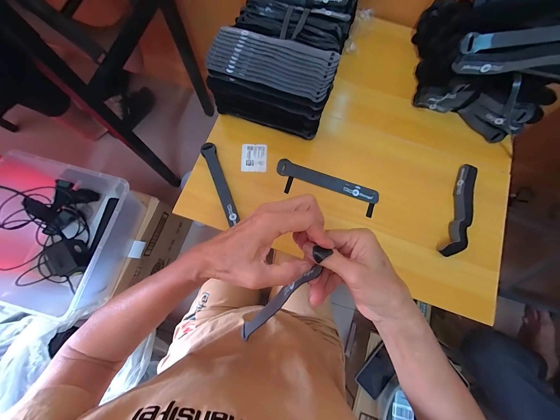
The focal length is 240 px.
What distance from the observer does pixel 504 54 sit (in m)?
0.370

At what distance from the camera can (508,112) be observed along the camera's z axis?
433 millimetres

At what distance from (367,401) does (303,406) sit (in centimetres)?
57.6

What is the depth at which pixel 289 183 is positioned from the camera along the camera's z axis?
1.526ft

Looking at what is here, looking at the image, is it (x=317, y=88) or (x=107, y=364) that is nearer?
(x=107, y=364)

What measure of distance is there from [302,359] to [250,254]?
190mm

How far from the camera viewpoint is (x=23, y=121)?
1095 mm

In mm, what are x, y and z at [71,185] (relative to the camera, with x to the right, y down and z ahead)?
(-564, -66, 649)

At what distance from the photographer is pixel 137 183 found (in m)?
1.192

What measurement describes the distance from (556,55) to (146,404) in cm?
69.4

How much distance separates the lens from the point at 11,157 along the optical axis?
55.7cm

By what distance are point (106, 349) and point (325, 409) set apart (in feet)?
0.773

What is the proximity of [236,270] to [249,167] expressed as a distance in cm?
29.2

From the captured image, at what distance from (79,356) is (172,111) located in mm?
1061

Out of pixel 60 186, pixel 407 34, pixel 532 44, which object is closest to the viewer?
pixel 532 44

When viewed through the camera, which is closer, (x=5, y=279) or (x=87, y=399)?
(x=87, y=399)

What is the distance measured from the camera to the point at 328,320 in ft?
1.583

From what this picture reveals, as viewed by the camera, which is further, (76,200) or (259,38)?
(76,200)

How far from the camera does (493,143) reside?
49.3 cm

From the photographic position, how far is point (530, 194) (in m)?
1.011

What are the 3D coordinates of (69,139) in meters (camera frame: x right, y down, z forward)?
(-0.892, -0.299, 1.020)

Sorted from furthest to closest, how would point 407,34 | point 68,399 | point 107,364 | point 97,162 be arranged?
point 97,162 → point 407,34 → point 107,364 → point 68,399

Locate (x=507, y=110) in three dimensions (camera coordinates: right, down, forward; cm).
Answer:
(41.0, -17.9, 43.3)
